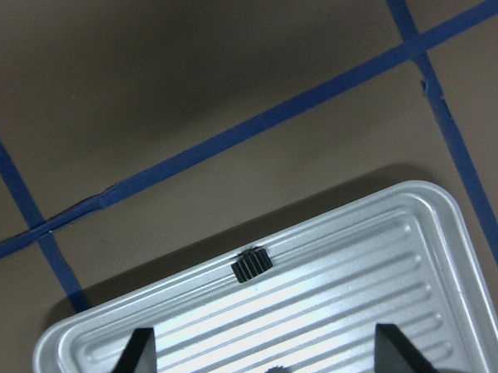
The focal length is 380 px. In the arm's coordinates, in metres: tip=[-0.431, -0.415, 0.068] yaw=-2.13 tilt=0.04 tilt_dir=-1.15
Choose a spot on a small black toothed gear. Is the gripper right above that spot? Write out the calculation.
Small black toothed gear: pixel (252, 266)
Spot straight below the gripper: (253, 291)
Offset right in the image ≈ -0.001 m
Offset up in the image ≈ 0.017 m
Image right, in the arm's axes = (cos(yaw), sin(yaw)) = (cos(-2.13), sin(-2.13)) = (-0.531, -0.848)
Image up, in the arm's axes = (-sin(yaw), cos(yaw)) = (0.848, -0.531)
Move = offset right × image right + offset up × image up = -0.001 × (-0.531, -0.848) + 0.017 × (0.848, -0.531) = (0.015, -0.008) m
Goal = tip + move = (-0.431, -0.415) + (0.015, -0.008) = (-0.416, -0.423) m
Distance to move = √(0.015² + (-0.008)²) = 0.017 m
Lined up (within 0.02 m)? 0.017 < 0.02, so yes
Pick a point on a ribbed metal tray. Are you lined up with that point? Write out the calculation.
Ribbed metal tray: pixel (381, 240)
Spot straight below the gripper: (253, 291)
Offset right in the image ≈ 0.075 m
Offset up in the image ≈ 0.029 m
Image right, in the arm's axes = (cos(yaw), sin(yaw)) = (cos(-2.13), sin(-2.13)) = (-0.531, -0.848)
Image up, in the arm's axes = (-sin(yaw), cos(yaw)) = (0.848, -0.531)
Move = offset right × image right + offset up × image up = 0.075 × (-0.531, -0.848) + 0.029 × (0.848, -0.531) = (-0.015, -0.079) m
Goal = tip + move = (-0.431, -0.415) + (-0.015, -0.079) = (-0.446, -0.494) m
Distance to move = √((-0.015)² + (-0.079)²) = 0.080 m
Lined up (within 0.02 m)? 0.080 ≥ 0.02, so no
